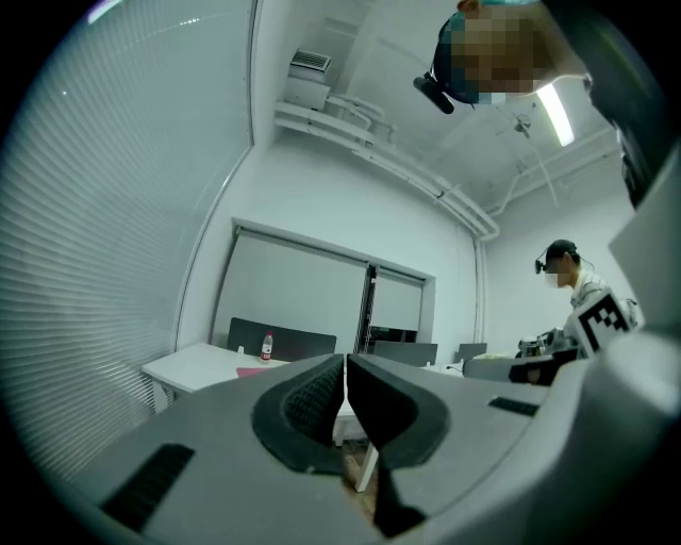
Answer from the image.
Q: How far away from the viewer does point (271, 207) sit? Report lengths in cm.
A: 125.4 cm
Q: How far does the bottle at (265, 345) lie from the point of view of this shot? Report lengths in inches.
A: 36.7 in
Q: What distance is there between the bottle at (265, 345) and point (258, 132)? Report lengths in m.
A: 1.646 m
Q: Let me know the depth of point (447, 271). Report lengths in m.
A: 1.779 m
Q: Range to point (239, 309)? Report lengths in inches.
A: 45.7 in
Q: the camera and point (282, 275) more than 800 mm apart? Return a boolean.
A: true
